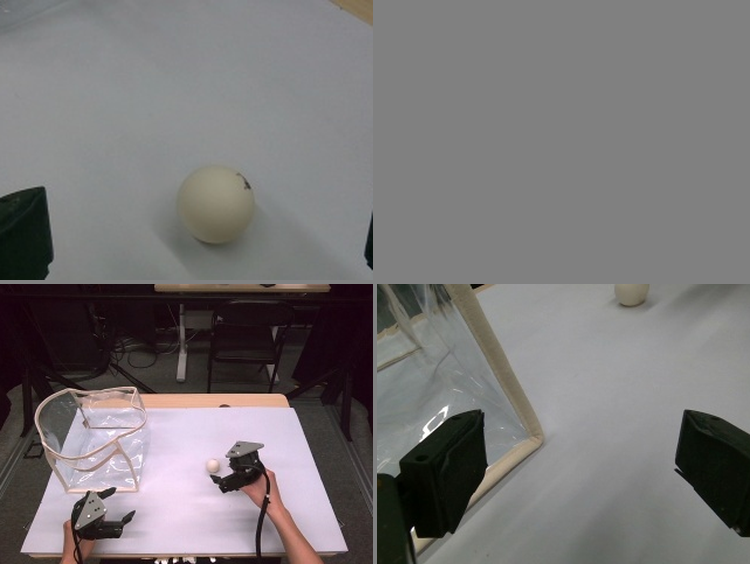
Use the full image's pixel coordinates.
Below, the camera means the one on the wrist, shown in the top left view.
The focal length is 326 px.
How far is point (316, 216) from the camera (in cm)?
19.2
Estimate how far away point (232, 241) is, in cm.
17.9
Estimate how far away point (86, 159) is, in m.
0.198
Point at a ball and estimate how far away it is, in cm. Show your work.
Location: (216, 204)
Opposite edges: (177, 204), (255, 204)
Size in pixels = 255 - 177 = 78 px
Actual size ≈ 3.8 cm
Depth = focal length · actual size / size in pixels = 326 · 3.8 / 78 = 15.9 cm
